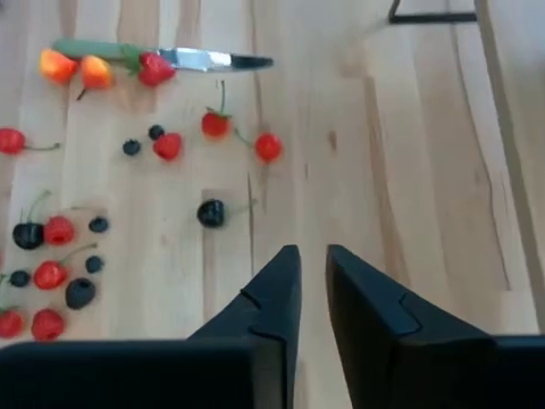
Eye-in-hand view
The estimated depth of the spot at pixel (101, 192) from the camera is 13.7 inches.
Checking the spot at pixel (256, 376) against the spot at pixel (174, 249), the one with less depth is the spot at pixel (256, 376).
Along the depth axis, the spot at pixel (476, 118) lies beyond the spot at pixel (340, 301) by 10.5 inches.
